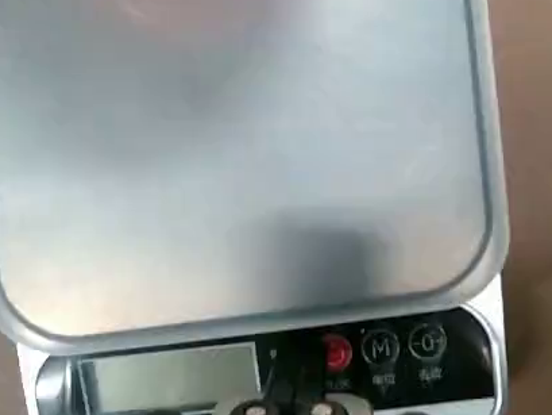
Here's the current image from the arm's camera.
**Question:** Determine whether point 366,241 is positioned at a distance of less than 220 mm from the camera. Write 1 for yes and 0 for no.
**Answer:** 1

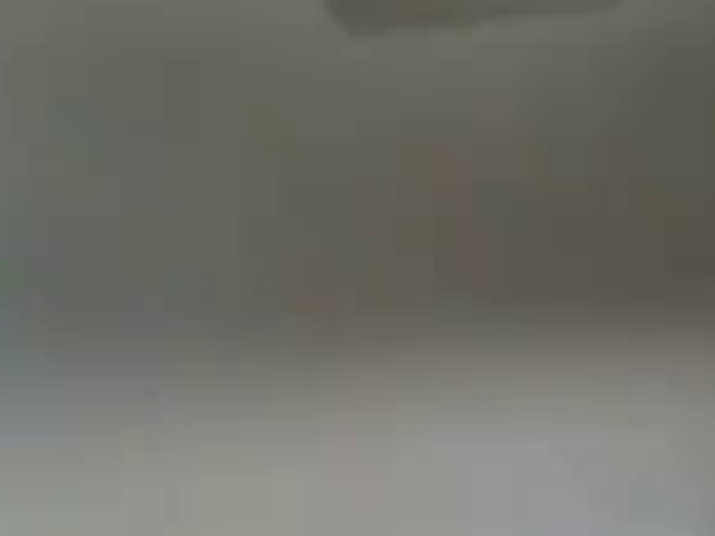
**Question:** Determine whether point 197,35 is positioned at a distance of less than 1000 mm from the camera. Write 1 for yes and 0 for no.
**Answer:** 1

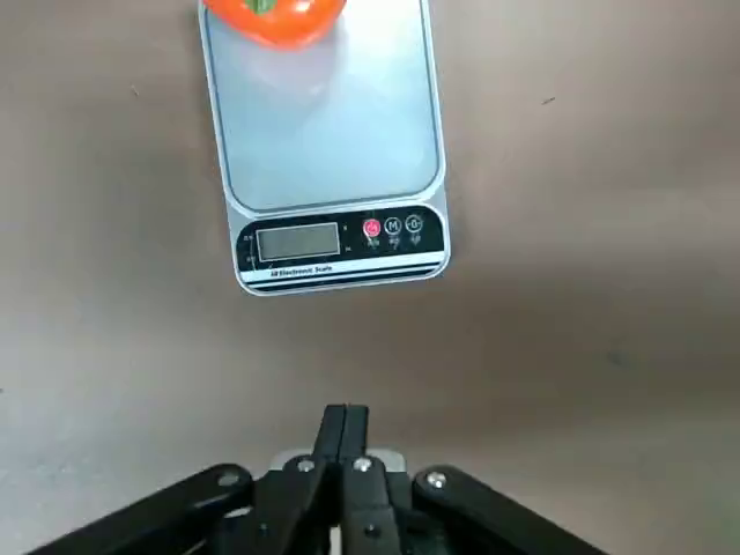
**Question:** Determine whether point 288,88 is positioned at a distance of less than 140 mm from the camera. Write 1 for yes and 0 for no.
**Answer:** 0

